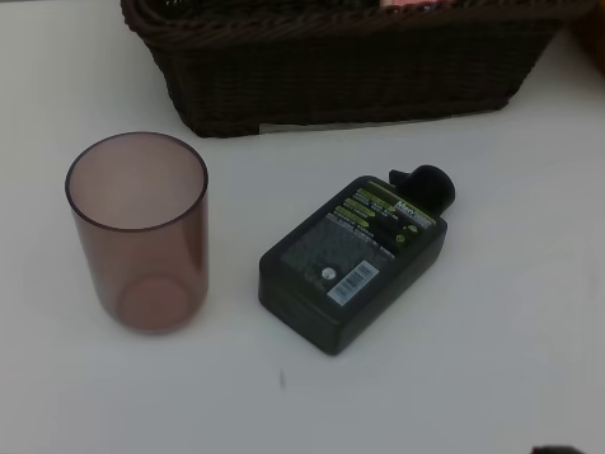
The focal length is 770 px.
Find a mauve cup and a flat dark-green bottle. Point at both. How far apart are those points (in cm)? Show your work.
Mauve cup: at (139, 230), depth ≈ 35.9 cm
Flat dark-green bottle: at (356, 258), depth ≈ 43.3 cm
Gap in the image plane ≈ 11.2 cm
Depth gap = 43.3 - 35.9 = 7.4 cm
Total distance = √(gap in the image plane² + depth gap²) = √(11.2² + 7.4²) = 13.4 cm
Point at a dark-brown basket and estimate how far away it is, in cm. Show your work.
Pixel: (351, 68)
Edges: (153, 57), (539, 57)
Span in the image = 539 - 153 = 386 px
Actual span ≈ 25.3 cm
Distance = focal length · actual span / span in the image = 770 · 25.3 / 386 = 50.5 cm
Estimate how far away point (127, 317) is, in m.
0.42
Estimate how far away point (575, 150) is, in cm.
55.3
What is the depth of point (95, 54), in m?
0.59
